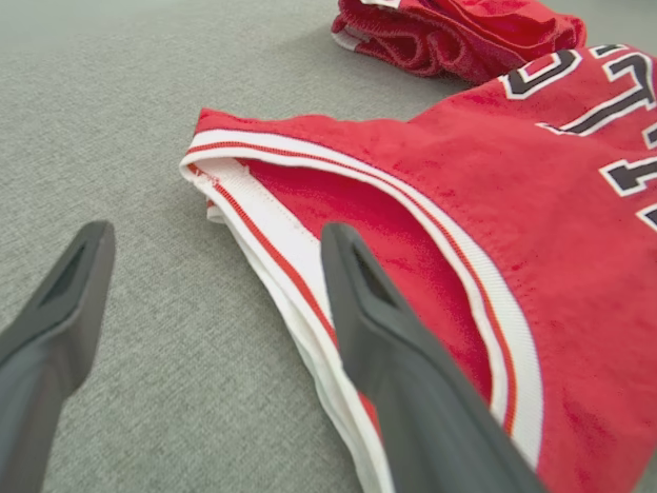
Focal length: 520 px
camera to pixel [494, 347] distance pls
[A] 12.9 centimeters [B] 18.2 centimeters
B
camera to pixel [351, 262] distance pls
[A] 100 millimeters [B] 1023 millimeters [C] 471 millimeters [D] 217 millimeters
A
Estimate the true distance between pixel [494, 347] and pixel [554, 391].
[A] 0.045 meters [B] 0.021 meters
B
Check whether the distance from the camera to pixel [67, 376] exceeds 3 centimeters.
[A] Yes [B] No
A
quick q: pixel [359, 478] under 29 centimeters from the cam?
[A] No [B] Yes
B
